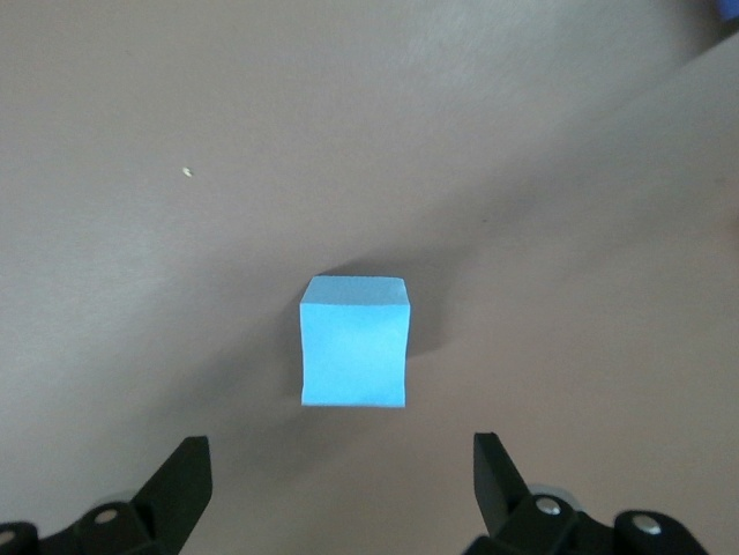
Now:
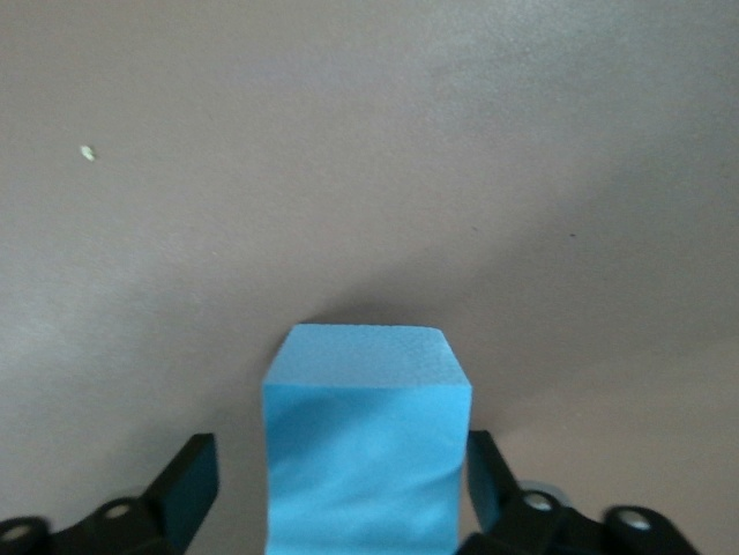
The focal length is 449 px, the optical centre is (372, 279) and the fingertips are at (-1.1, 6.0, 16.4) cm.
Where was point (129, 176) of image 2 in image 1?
[212, 185]
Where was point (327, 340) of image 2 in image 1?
[333, 284]
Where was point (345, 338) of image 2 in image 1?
[345, 283]
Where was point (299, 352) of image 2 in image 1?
[318, 290]
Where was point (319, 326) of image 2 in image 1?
[328, 277]
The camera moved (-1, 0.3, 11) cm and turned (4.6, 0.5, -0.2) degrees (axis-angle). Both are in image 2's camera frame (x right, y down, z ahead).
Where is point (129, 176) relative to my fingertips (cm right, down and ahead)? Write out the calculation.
Match in image 1: (212, 185)
Lens distortion: small
Corrected for the turn = (212, 185) rotated by (-4.6, -0.5, 0.2) degrees = (210, 221)
Parallax in x = 210 - 129 = 81 px
Pixels from centre = 210 - 372 = -162 px
Depth = (focal length × move right - pixels from centre × move ahead) / parallax = (449 × (-1) - (-162) × 11) / 81 = (-449 - (-1782)) / 81 = 1333 / 81 = 16.5 cm
Right of the camera = (x - centre x) × depth / focal length = (129 - 372) × 16.5 / 449 = -8.9 cm
Down from the camera = (y - centre y) × depth / focal length = (176 - 279) × 16.5 / 449 = -3.8 cm
From the fingertips = (right, down, depth) - fingertips = (-8.9, -3.8, 16.5) - (-1.1, 6.0, 16.4) = (-7.8, -9.8, 0.1) cm
Between the fingers? no
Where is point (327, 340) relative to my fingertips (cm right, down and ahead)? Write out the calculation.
Match in image 1: (333, 284)
Lens distortion: small
Corrected for the turn = (333, 284) rotated by (-4.6, -0.5, 0.2) degrees = (329, 320)
Parallax in y = 320 - 340 = -20 px
Pixels from centre = 320 - 279 = 41 px
Depth = (focal length × move down - pixels from centre × move ahead) / parallax = (449 × 0.3 - 41 × 11) / (-20) = (134.7 - 451) / (-20) = -316.3 / (-20) = 15.8 cm
Right of the camera = (x - centre x) × depth / focal length = (327 - 372) × 15.8 / 449 = -1.6 cm
Down from the camera = (y - centre y) × depth / focal length = (340 - 279) × 15.8 / 449 = 2.1 cm
From the fingertips = (right, down, depth) - fingertips = (-1.6, 2.1, 15.8) - (-1.1, 6.0, 16.4) = (-0.5, -3.9, -0.6) cm
Between the fingers? no
